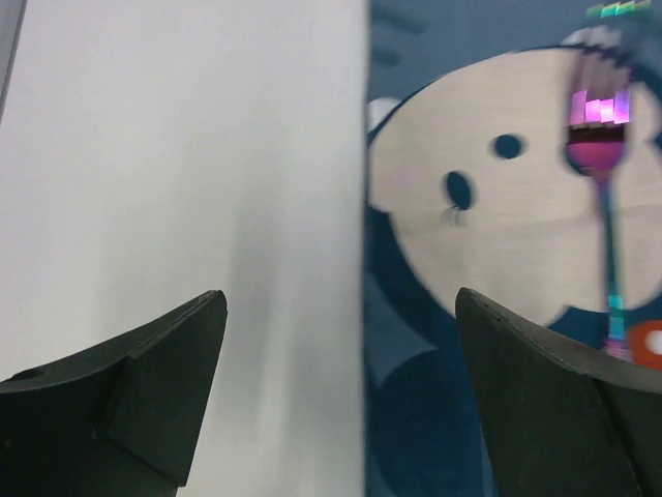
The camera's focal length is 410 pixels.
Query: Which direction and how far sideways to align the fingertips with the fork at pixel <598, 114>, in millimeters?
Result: 118 mm right.
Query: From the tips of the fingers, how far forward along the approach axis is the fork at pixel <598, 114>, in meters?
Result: 0.084 m.
